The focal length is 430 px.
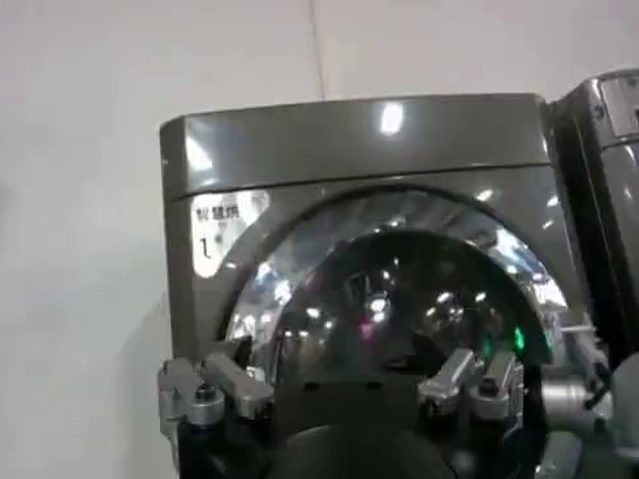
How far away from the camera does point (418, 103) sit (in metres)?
0.710

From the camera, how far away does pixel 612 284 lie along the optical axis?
748 millimetres

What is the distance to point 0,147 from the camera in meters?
1.369

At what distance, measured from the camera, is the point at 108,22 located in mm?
1517

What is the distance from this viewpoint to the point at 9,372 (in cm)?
121.4

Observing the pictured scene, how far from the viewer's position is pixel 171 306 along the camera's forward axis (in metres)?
0.639

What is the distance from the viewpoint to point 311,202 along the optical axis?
66.0cm

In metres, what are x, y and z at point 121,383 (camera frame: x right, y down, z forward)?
(-0.578, 0.420, 1.240)

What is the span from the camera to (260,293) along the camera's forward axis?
606mm

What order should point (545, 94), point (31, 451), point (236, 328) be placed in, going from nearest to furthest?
point (236, 328) → point (31, 451) → point (545, 94)

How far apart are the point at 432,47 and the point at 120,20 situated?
1.145 metres

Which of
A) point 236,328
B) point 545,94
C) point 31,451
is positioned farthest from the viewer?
point 545,94

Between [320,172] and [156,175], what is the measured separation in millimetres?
912

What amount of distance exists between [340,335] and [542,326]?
1.015ft

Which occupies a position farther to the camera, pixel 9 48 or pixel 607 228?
pixel 9 48

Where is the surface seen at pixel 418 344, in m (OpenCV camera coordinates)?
(0.152, 0.161, 0.659)

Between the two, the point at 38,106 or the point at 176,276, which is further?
the point at 38,106

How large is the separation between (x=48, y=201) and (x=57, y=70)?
46.7 cm

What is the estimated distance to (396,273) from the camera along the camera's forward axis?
0.666 metres

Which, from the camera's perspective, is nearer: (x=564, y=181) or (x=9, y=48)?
(x=564, y=181)

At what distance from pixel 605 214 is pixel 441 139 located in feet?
1.077

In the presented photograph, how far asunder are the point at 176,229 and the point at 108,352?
2.654 feet

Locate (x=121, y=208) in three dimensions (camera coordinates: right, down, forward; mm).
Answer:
(-630, -97, 1362)
